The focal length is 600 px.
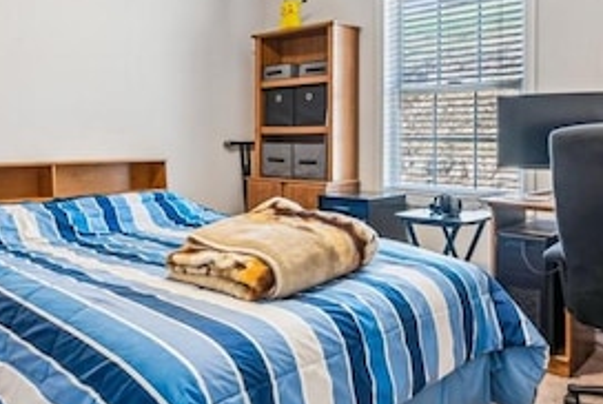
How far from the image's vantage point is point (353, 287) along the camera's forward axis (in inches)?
78.3

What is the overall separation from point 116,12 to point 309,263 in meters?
2.60

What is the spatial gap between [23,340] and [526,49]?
3.11 m

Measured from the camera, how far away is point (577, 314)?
239 centimetres

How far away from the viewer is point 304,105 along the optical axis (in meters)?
4.30

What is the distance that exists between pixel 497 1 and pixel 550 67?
0.53 meters

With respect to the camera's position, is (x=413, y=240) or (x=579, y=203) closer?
(x=579, y=203)

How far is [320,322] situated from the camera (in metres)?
1.70

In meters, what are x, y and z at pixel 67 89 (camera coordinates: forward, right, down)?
(3.49, -1.45, -0.69)

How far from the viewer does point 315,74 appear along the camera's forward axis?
4.25 metres

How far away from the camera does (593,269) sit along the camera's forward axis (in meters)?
2.31

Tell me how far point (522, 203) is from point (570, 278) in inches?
28.9

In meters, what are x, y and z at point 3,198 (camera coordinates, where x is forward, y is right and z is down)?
(3.21, -1.70, -0.01)

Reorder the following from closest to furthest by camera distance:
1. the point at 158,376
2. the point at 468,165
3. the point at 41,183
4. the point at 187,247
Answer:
the point at 158,376 < the point at 187,247 < the point at 41,183 < the point at 468,165

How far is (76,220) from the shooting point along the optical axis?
9.68ft

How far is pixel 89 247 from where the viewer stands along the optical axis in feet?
8.54

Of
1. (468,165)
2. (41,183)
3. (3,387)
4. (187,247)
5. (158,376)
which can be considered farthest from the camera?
(468,165)

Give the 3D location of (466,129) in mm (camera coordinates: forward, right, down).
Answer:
(3992, 992, -472)

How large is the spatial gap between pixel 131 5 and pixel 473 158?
241 cm

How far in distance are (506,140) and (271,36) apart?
1903 millimetres

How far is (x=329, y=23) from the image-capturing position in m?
4.12

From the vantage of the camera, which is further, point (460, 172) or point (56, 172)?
point (460, 172)
